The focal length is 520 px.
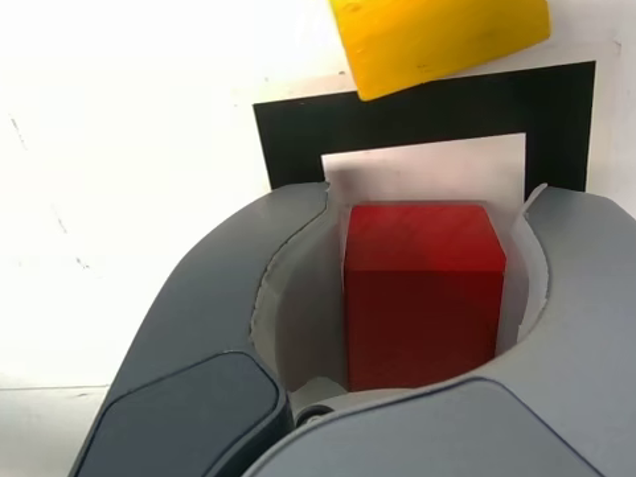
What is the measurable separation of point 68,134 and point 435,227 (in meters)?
0.120

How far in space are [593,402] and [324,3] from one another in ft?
0.391

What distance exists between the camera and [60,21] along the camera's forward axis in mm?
151

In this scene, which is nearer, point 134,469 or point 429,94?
point 134,469

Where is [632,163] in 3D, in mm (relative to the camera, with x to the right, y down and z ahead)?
(94, -23, 150)

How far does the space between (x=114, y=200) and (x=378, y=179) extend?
90mm

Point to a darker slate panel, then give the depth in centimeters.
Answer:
[168,459], 6.5 centimeters

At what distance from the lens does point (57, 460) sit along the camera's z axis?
0.830ft

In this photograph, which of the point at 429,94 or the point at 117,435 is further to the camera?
the point at 429,94

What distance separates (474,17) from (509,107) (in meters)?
0.052

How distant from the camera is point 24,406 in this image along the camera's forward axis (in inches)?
9.29

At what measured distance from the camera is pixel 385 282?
0.416 ft

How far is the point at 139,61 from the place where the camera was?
15.3 centimetres

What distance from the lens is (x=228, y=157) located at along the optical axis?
0.165 metres

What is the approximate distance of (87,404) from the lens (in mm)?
230

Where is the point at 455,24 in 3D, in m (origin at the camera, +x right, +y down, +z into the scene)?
(0.028, -0.043, 0.102)

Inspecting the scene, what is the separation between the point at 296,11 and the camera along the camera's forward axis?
141 millimetres

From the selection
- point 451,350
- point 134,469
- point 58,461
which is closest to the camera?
point 134,469
